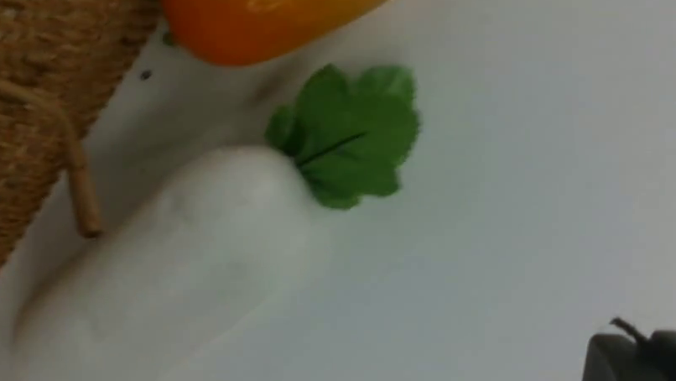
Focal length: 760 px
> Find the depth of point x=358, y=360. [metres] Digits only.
0.288
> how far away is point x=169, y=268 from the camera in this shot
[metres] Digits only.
0.266
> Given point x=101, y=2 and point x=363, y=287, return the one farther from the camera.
point x=363, y=287
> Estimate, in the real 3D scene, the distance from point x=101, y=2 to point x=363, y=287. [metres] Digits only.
0.137
